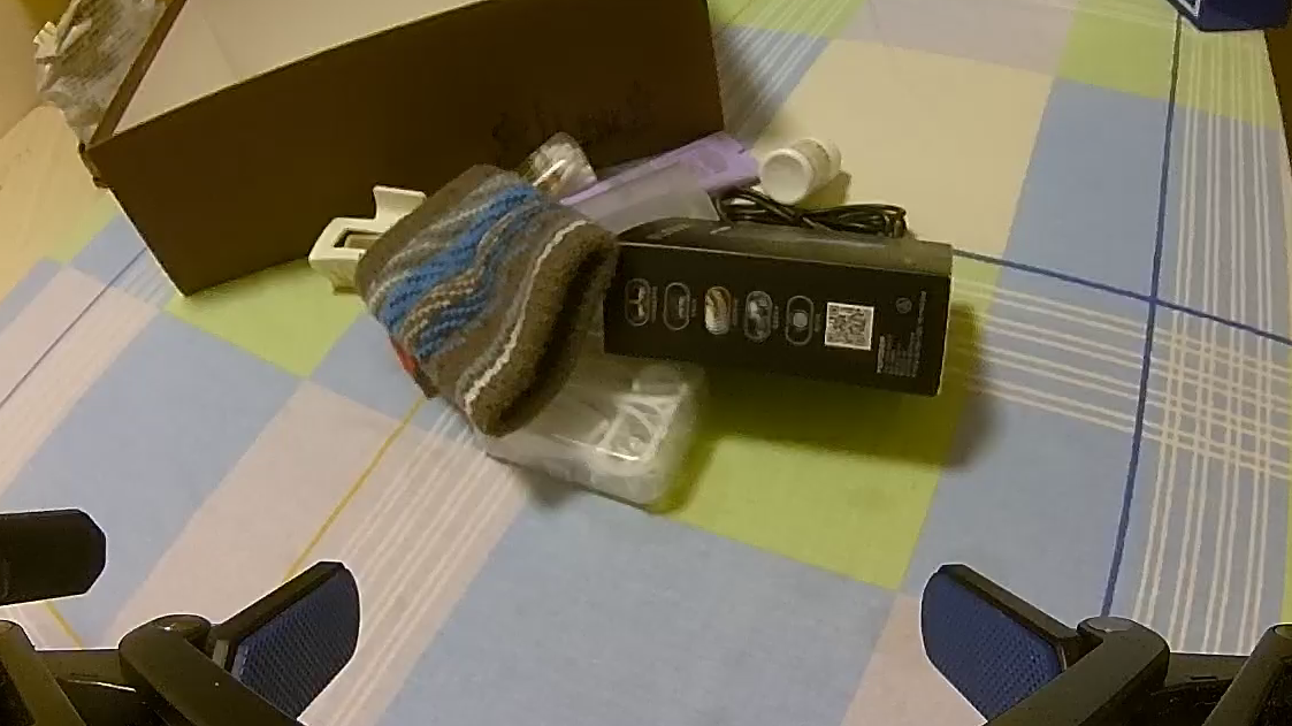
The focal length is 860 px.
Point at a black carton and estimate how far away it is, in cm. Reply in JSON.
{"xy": [850, 308], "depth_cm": 28.9}
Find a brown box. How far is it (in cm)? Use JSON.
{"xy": [460, 22], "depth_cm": 38.6}
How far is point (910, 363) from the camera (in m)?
0.286
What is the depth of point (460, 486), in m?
0.350
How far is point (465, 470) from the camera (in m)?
0.355
